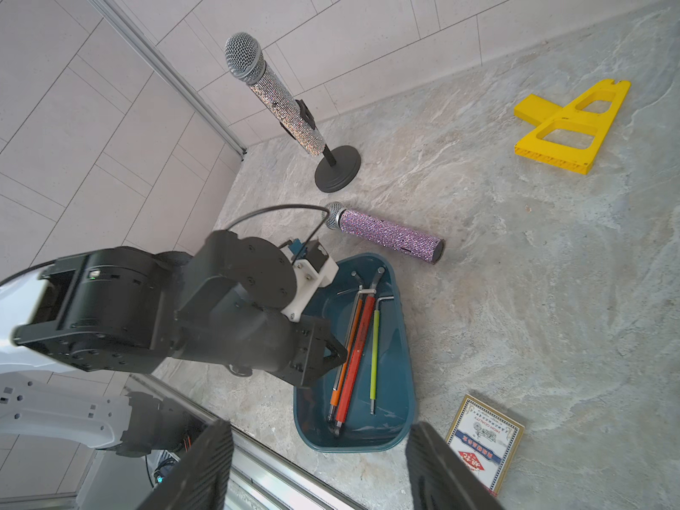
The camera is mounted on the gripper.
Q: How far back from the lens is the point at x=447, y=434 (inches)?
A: About 13.4 in.
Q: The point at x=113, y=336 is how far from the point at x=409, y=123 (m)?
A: About 0.637 m.
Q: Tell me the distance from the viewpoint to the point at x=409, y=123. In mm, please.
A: About 643 mm.
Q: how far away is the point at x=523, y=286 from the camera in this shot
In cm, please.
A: About 39.2 cm.
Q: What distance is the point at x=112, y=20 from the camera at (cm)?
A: About 69.6 cm.
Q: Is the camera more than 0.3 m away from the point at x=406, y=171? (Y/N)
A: Y.
